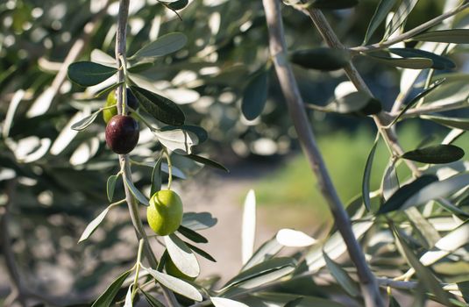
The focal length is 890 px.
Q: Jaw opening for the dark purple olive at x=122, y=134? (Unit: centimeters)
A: 1.6 cm
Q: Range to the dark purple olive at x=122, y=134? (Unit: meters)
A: 0.441 m
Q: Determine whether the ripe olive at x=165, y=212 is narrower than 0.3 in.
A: no
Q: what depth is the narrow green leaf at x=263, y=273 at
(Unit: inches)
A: 19.1 in
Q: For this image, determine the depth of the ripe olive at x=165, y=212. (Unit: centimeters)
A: 45.4 cm
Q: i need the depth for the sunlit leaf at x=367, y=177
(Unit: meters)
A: 0.466 m
